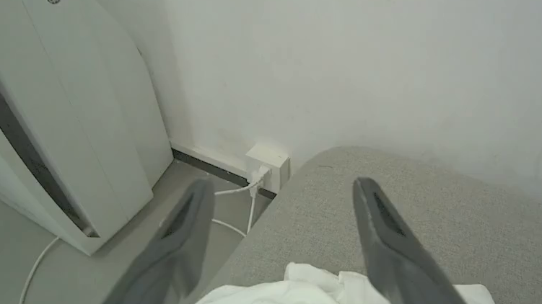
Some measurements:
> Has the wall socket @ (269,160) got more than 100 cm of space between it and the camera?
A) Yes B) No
B
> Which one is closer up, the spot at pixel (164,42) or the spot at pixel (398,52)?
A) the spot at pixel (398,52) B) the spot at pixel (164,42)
A
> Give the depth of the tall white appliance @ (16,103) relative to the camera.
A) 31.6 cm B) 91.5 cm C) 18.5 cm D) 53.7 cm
D
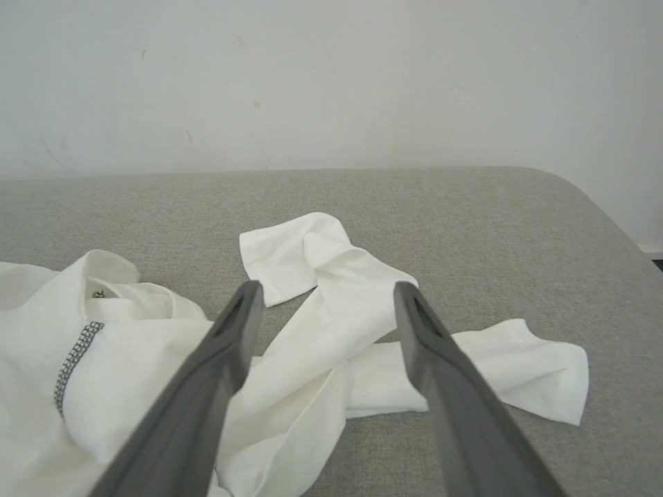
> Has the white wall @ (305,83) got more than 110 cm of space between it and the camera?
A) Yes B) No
B
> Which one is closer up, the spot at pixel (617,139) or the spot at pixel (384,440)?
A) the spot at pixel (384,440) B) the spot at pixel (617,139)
A
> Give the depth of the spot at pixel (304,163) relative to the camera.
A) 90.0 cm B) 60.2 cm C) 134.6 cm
B
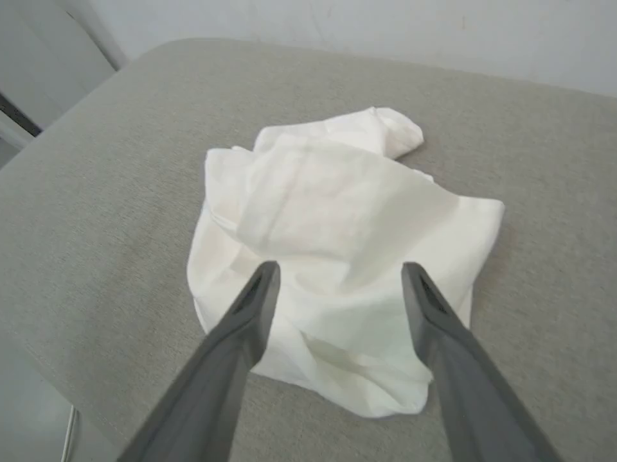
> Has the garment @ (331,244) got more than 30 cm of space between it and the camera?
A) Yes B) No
B
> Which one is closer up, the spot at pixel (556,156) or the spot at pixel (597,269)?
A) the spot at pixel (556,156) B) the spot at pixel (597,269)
B
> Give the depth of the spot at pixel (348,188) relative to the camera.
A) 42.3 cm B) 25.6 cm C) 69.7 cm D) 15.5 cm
D
